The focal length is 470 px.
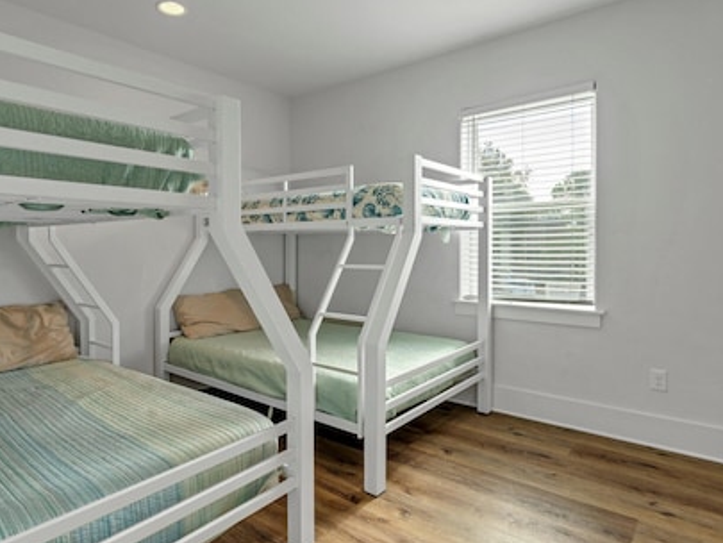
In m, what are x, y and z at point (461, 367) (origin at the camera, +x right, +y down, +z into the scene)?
(0.56, 0.53, 2.73)

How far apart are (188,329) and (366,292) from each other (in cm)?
129

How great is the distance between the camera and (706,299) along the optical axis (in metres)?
2.38

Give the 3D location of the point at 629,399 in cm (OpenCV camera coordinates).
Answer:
(141, 67, 260)

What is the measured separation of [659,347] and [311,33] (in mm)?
2584

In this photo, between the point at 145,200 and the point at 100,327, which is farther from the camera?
the point at 100,327

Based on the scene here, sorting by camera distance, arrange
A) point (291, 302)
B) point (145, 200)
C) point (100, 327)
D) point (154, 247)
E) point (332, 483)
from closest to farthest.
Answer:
point (145, 200)
point (332, 483)
point (100, 327)
point (154, 247)
point (291, 302)

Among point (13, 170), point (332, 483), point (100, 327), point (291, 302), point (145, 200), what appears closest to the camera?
point (13, 170)

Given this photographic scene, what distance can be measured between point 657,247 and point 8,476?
9.31 feet

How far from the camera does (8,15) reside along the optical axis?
7.56ft

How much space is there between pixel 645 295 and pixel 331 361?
1.68 metres

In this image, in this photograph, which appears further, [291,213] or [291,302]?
[291,302]

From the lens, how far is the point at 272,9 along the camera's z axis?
245 cm

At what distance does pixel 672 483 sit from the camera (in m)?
2.18

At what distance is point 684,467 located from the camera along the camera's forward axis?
91.7 inches

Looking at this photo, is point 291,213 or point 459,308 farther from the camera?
point 459,308

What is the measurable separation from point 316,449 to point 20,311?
170 centimetres

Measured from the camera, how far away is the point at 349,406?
2.12 meters

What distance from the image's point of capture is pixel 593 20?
256 cm

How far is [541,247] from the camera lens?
287cm

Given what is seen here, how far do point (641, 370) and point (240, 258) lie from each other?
2213mm

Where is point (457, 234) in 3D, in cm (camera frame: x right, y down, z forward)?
(63, -25, 313)

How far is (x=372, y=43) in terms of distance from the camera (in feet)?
9.47
